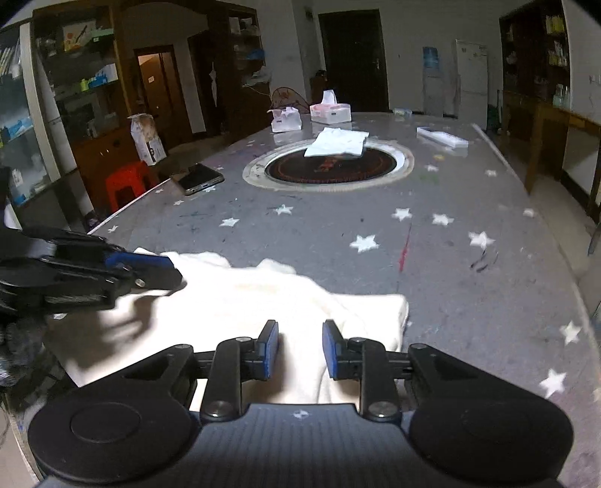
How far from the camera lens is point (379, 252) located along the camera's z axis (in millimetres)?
250

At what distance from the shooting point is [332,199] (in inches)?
13.68

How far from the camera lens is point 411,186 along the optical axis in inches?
14.06

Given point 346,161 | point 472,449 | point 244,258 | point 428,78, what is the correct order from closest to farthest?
1. point 472,449
2. point 244,258
3. point 346,161
4. point 428,78

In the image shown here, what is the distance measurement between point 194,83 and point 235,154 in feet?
15.677

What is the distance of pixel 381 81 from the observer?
3.874 m

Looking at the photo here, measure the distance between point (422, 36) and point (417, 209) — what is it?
486.2 centimetres

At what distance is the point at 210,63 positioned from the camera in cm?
364.2

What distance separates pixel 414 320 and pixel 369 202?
18.7 cm

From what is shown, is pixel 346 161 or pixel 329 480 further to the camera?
pixel 346 161

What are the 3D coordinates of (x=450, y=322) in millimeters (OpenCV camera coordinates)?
(107, 45, 175)

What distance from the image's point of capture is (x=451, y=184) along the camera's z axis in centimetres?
35.1

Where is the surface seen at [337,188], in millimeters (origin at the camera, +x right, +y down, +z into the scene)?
(52, -99, 379)

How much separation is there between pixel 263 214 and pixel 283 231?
0.053m

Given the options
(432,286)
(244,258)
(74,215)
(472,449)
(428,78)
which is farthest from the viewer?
(428,78)

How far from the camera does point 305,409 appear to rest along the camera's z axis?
5.8cm

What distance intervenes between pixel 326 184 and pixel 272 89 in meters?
4.232

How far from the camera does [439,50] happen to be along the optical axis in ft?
10.147

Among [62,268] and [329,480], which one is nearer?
[329,480]

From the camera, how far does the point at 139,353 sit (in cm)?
15.8

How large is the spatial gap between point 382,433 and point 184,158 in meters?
4.253

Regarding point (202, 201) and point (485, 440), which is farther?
point (202, 201)

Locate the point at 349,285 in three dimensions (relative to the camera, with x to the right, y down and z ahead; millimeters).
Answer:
(39, 21, 220)
